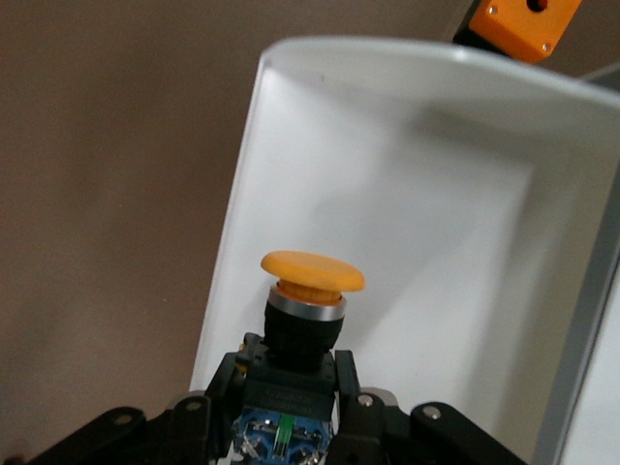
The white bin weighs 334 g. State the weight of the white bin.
334 g
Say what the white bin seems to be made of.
Smooth, glossy plastic
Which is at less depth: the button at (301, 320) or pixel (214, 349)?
The button at (301, 320)
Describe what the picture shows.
A black gripper holds an orange-yellow mushroom-shaped push button over an empty white bin on a brown surface, with part of an orange device at the top edge.
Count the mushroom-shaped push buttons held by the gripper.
There is one mushroom-shaped push button in the gripper.
